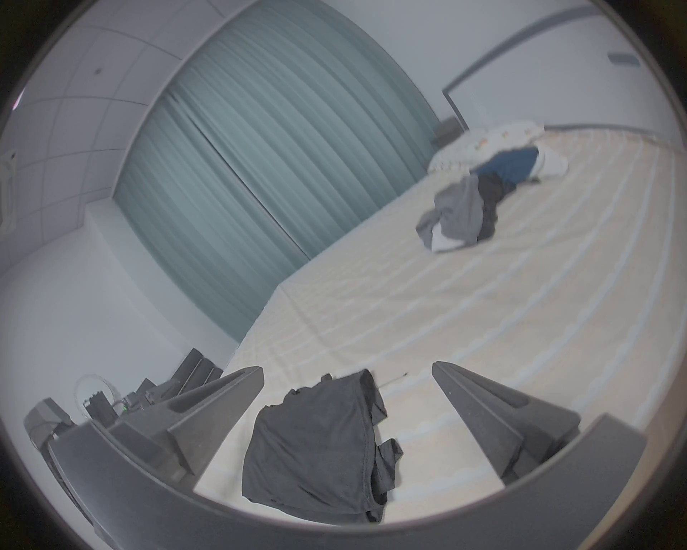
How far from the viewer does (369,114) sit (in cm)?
119.8

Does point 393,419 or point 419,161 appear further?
point 419,161

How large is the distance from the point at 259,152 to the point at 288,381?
1684 millimetres

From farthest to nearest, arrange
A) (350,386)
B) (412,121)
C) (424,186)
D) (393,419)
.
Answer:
(412,121) → (424,186) → (350,386) → (393,419)

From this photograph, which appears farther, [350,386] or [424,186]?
[424,186]

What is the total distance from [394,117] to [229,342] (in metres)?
3.085

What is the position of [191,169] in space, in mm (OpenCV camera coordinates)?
(-1466, -1019, 1325)

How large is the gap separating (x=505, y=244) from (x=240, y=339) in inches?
108.65

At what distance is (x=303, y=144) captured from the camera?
130.7cm

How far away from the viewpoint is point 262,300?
195.1 centimetres

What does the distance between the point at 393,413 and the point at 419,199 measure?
36.45 inches

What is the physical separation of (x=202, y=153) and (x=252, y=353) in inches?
71.33

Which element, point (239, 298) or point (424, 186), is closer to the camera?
point (424, 186)

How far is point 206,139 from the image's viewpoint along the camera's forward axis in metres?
1.212

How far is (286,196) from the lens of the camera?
4.905 feet

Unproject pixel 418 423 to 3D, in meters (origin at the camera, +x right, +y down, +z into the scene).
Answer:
(0.100, 0.197, 0.197)

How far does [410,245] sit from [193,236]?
6.924ft

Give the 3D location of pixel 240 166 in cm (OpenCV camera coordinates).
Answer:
(-90.0, -95.3, 135.8)

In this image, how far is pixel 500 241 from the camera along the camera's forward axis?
0.322 metres

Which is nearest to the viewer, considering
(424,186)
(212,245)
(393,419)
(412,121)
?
(393,419)

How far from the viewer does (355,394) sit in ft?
0.877

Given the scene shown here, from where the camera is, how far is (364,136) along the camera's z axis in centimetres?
128.5

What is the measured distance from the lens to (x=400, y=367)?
0.285 metres
